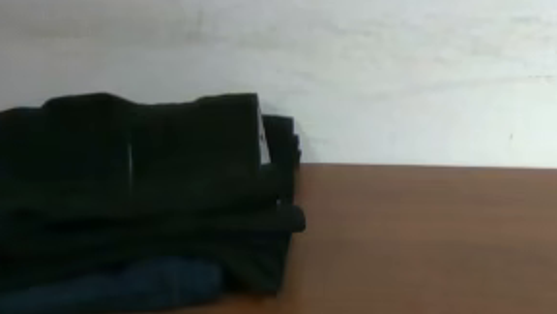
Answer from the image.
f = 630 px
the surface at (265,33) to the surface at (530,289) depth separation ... 0.19 m
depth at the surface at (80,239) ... 0.42 m
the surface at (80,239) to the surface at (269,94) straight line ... 0.27 m
